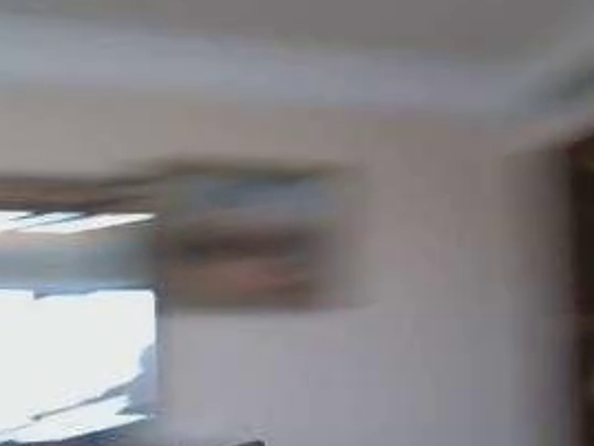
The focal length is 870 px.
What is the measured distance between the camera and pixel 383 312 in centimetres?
370.0

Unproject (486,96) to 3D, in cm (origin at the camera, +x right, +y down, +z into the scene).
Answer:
(85.3, -57.4, 389.4)

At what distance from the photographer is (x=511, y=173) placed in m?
3.872

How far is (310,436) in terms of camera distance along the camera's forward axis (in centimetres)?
350.7

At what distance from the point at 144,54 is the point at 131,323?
104.9cm

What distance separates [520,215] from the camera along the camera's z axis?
3.872m

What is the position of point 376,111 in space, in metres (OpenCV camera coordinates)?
(0.346, -0.485, 3.825)

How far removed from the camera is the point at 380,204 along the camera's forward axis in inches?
147.82

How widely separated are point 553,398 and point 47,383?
2.102 metres

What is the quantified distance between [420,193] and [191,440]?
1426 millimetres

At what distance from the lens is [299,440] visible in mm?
3485

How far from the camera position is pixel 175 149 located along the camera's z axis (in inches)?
138.99

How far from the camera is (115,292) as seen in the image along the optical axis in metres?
3.340

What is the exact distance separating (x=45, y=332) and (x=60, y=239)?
0.341 m

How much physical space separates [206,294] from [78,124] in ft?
2.633

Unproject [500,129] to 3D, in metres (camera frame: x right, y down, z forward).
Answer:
(0.917, -0.426, 3.900)

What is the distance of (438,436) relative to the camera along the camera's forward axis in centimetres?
367.6

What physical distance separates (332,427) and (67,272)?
3.899ft
